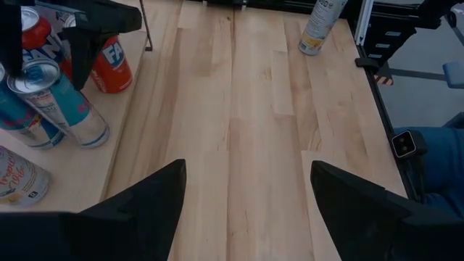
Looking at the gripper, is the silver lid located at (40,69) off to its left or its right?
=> left
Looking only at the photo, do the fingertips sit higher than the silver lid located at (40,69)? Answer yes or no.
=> no
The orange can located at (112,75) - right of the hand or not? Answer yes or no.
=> no
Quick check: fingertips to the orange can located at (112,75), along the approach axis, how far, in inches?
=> 11.7 in
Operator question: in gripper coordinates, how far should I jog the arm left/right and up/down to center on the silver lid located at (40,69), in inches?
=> 9.1 in left; 1.3 in up
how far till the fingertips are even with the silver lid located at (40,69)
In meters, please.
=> 0.175 m
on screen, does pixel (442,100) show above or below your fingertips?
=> above
